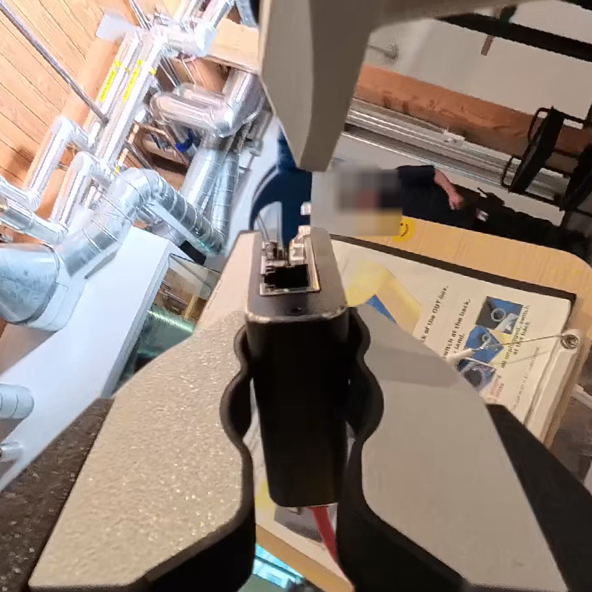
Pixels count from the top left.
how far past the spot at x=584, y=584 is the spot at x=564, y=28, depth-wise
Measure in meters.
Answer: 4.99 metres
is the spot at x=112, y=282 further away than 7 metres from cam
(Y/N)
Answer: N
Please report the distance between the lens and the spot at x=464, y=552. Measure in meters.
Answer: 0.06 metres
